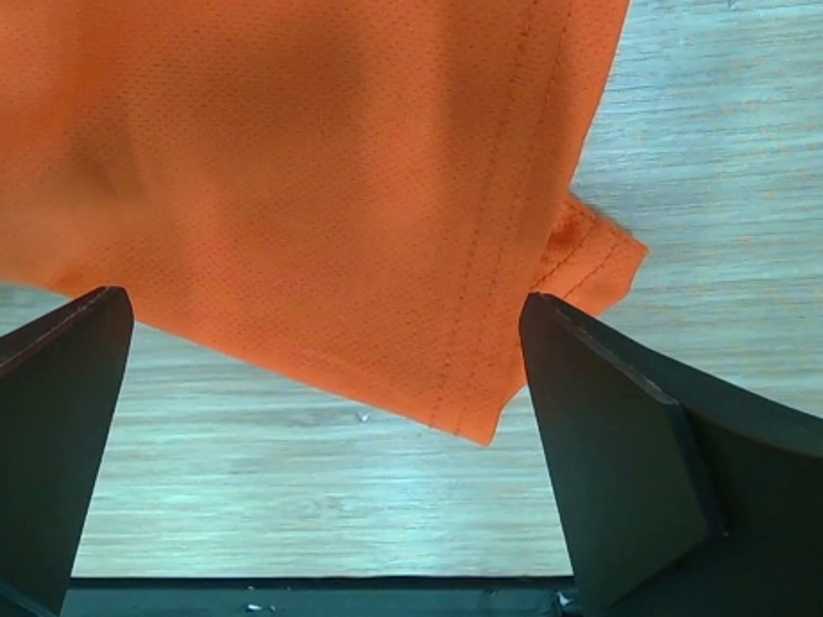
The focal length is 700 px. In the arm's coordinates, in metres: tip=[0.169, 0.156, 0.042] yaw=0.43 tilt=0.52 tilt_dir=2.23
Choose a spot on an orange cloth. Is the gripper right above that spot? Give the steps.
Orange cloth: pixel (256, 67)
Going straight down, the gripper lands at: (337, 258)
Gap right in the image ≈ -0.019 m
Gap up in the image ≈ 0.048 m
Image right, in the arm's axes = (cos(yaw), sin(yaw)) = (cos(0.43), sin(0.43)) = (0.909, 0.417)
Image up, in the arm's axes = (-sin(yaw), cos(yaw)) = (-0.417, 0.909)
Move = gap right × image right + gap up × image up = -0.019 × (0.909, 0.417) + 0.048 × (-0.417, 0.909) = (-0.037, 0.036) m
Goal = tip + move = (0.169, 0.156) + (-0.037, 0.036) = (0.132, 0.192) m
Length of the move = √((-0.037)² + 0.036²) = 0.052 m
Lined up (within 0.02 m)? 0.052 ≥ 0.02, so no
